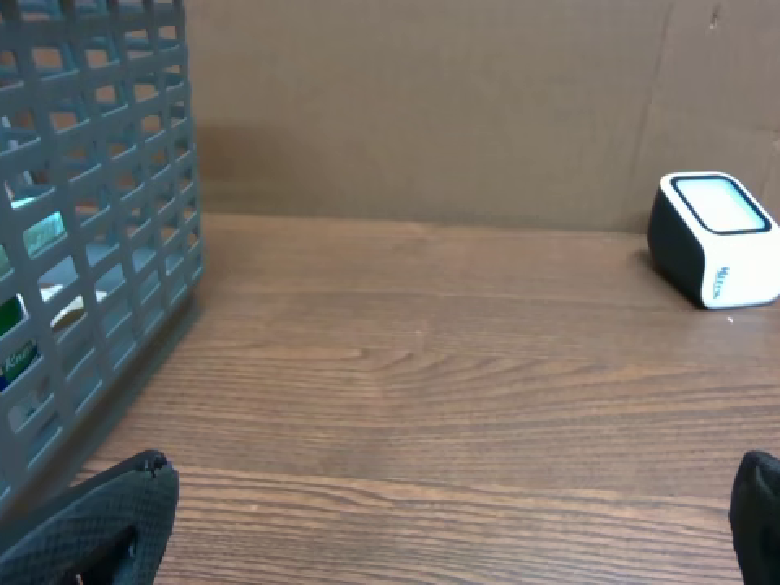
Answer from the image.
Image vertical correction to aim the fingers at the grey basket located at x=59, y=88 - Up
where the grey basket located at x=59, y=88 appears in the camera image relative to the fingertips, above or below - Above
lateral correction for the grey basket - Left by 172 millimeters
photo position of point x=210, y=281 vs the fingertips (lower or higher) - Higher
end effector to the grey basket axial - 179 millimeters
